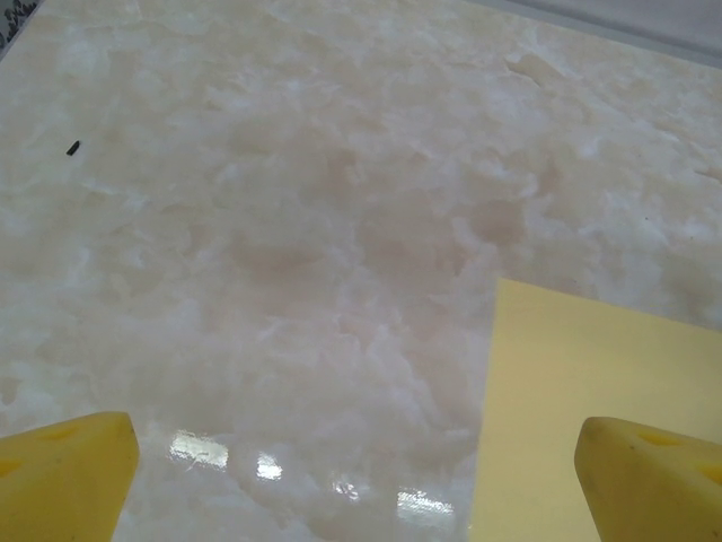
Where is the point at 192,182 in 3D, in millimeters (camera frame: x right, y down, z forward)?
(-102, -59, 280)

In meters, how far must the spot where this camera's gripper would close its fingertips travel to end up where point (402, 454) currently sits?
0.16

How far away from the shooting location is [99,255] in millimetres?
257

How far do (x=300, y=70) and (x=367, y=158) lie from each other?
0.287 feet

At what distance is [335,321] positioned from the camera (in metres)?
0.26

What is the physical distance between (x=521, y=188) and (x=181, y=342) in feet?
0.79

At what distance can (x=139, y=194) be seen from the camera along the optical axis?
0.27 metres

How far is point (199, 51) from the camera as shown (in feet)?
1.05

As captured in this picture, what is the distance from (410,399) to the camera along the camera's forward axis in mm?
246

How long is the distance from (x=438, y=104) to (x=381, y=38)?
73mm

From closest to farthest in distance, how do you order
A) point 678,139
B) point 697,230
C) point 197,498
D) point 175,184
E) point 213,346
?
point 197,498
point 213,346
point 175,184
point 697,230
point 678,139

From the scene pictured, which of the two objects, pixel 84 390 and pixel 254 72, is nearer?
pixel 84 390

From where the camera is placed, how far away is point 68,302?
24.6 cm

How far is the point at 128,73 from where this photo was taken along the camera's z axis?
0.30 meters

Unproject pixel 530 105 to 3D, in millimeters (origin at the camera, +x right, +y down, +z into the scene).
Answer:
(134, -128, 333)

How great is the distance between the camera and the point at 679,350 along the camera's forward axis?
0.898ft

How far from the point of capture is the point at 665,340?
0.903ft

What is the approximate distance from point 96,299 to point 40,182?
88mm

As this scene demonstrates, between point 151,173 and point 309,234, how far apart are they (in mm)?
108

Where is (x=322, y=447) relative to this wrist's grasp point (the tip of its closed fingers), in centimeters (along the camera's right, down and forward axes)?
(-1.7, 5.7, 13.9)

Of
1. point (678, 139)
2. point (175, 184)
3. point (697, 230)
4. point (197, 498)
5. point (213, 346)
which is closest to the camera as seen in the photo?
point (197, 498)

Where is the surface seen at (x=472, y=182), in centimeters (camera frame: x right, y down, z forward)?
(8.1, -6.3, 30.2)

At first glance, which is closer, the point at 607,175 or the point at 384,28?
the point at 607,175

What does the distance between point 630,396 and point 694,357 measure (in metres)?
0.06

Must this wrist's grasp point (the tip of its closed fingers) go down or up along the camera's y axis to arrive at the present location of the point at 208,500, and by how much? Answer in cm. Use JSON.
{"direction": "down", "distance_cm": 7.8}

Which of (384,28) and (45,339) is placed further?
(384,28)

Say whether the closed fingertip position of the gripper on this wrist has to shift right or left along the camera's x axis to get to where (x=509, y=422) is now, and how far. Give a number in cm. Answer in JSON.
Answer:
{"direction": "right", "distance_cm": 8.6}
